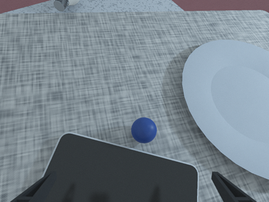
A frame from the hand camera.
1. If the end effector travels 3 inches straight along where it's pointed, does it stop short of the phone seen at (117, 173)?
nope
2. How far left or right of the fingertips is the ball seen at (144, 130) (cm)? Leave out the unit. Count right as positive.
+1.0
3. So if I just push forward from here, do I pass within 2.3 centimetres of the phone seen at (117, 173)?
nope
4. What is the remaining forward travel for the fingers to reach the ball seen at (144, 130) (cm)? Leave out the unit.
6.4
